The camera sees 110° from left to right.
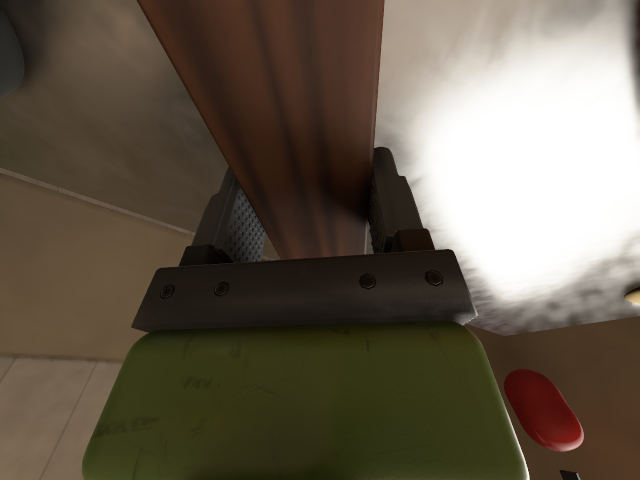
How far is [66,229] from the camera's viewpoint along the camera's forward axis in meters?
1.43

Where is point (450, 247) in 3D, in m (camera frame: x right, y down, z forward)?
(0.276, 0.016, 0.479)

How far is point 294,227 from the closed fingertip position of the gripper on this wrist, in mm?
26

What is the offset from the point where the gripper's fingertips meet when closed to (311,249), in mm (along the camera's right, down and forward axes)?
(-1, 38, 20)

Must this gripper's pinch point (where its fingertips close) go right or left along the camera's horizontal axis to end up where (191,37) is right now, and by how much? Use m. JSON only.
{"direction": "left", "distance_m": 0.029}

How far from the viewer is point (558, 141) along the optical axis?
0.28 metres

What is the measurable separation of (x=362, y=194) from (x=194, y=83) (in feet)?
0.24

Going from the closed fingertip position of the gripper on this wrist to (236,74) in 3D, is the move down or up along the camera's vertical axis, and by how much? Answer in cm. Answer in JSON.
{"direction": "up", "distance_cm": 1.7}

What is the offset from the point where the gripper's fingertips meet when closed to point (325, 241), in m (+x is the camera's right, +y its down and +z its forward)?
(0.008, 0.032, 0.012)

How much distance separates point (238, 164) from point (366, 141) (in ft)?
0.17

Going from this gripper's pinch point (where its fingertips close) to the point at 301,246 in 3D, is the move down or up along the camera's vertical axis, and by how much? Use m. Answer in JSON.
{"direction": "down", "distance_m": 0.036}

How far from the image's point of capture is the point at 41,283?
1263 millimetres

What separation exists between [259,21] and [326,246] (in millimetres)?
107

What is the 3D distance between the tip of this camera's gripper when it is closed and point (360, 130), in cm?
5.1

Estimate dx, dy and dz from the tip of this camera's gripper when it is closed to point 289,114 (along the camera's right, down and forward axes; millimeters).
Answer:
(-6, -11, -51)

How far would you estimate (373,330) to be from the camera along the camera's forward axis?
57 millimetres

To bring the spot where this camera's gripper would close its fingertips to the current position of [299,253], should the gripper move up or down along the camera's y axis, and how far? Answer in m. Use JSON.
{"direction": "down", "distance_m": 0.041}

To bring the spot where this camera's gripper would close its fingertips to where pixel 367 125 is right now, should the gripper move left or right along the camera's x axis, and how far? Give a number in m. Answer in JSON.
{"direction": "right", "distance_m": 0.021}

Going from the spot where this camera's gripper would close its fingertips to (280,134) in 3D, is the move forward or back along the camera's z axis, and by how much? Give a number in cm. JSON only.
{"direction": "back", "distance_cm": 4.5}

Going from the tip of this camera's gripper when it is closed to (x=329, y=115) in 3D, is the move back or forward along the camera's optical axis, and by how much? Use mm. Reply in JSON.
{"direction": "back", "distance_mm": 51}
